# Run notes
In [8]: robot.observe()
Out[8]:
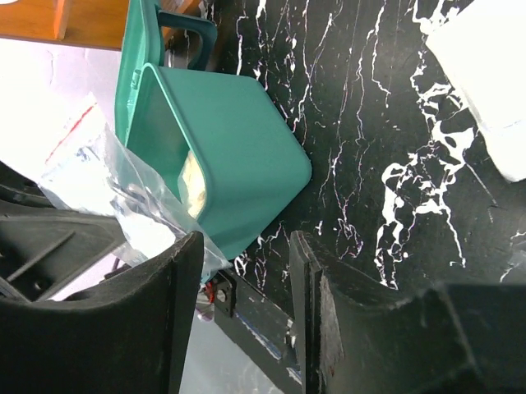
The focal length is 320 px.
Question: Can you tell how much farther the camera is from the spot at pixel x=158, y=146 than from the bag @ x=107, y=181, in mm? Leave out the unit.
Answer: 228

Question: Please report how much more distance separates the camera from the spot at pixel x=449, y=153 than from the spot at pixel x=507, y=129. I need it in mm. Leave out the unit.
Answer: 37

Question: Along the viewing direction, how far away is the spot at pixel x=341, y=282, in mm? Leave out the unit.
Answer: 83

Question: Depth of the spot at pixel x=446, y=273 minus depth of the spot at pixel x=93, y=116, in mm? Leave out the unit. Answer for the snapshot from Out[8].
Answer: 81

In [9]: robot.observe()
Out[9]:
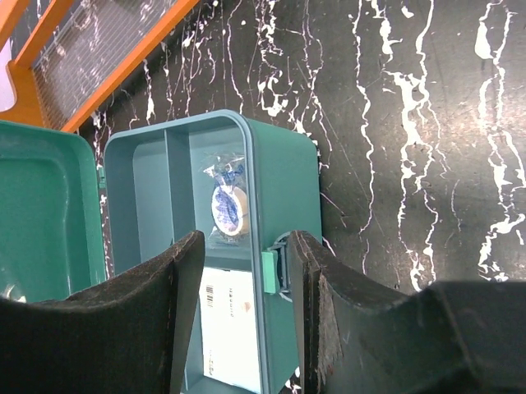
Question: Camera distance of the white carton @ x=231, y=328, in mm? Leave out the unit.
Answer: 248

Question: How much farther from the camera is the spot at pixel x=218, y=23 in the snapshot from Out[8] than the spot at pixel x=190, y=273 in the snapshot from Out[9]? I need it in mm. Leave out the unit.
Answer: 286

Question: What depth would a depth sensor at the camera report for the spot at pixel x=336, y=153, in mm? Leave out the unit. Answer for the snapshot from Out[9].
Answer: 304

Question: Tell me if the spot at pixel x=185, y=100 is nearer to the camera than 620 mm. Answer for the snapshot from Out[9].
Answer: yep

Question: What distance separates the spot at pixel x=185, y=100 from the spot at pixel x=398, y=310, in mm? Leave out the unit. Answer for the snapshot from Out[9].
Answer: 395

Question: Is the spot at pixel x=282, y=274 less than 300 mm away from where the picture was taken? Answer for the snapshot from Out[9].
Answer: yep

